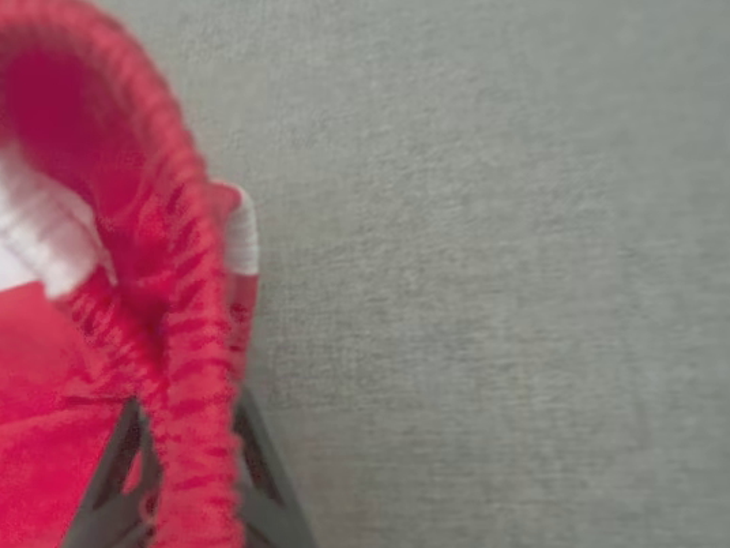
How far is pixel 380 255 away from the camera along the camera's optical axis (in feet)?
0.48

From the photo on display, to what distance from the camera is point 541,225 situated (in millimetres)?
146

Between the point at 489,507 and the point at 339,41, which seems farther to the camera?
the point at 339,41

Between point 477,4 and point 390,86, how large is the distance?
31 mm

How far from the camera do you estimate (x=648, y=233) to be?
0.14 metres

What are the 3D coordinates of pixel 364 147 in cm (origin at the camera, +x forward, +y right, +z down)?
(16.1, -0.1, -2.9)

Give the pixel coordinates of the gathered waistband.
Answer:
(138, 252)

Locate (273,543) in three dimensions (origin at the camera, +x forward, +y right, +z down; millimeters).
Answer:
(69, -9, 28)

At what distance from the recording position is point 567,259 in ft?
0.47

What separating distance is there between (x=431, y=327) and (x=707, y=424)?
46mm

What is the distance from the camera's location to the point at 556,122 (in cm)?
15.7

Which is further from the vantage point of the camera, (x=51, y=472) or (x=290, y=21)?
(x=290, y=21)

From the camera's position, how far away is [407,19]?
7.05 inches

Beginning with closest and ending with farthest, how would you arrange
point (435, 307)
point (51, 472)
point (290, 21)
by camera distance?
point (51, 472) → point (435, 307) → point (290, 21)

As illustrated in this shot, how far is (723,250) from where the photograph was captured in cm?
14.0

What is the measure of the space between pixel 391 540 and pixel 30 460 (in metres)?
0.07

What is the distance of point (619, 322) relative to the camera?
0.14 meters

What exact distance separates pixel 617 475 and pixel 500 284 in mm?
39
